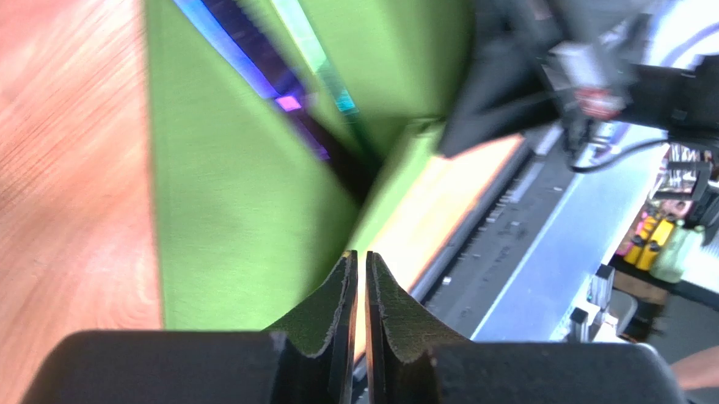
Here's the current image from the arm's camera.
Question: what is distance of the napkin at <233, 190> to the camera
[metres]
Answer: 0.174

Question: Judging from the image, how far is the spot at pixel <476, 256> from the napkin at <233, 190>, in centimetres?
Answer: 26.0

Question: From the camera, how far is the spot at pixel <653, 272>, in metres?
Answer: 3.535

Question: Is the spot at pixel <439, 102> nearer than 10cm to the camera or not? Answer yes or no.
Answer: no

